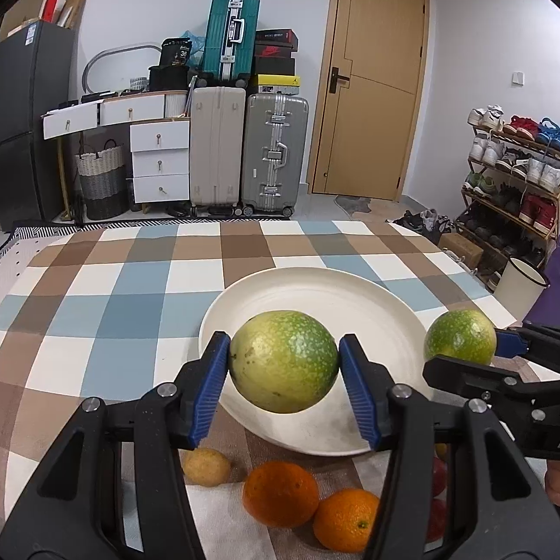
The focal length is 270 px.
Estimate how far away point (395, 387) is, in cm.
7.4
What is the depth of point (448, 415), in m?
0.064
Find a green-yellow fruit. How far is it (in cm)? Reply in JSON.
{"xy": [283, 356], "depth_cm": 10.0}
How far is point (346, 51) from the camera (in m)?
1.728
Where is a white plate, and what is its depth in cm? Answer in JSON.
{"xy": [348, 303], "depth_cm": 32.0}
